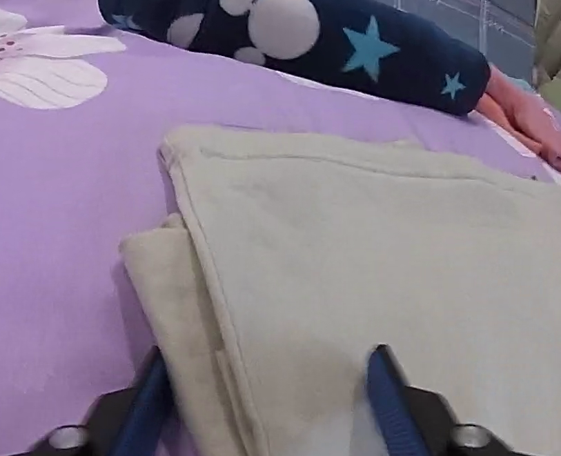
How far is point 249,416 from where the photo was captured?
9.6 centimetres

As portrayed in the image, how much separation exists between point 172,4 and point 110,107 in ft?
0.539

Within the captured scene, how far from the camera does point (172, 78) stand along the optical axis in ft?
0.770

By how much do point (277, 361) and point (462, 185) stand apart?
0.593 ft

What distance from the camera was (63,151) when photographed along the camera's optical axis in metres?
0.160

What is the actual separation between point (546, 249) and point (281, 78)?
220mm

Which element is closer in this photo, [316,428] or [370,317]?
[316,428]

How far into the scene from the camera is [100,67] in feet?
0.722

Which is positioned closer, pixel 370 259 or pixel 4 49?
pixel 370 259

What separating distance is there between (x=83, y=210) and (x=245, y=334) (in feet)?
0.255

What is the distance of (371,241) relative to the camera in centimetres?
17.4

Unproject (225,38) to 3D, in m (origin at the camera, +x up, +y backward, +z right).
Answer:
(0.157, -0.328, -0.045)

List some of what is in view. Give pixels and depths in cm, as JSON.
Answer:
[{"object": "navy roll", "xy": [298, 28], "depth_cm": 32.7}]

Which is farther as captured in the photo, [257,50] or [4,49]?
[257,50]

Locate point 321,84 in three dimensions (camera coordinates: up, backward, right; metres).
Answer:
(0.115, -0.328, 0.033)

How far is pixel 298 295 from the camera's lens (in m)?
0.134

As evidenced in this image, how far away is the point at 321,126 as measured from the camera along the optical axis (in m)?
0.241

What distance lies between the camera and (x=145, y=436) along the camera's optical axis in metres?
0.085
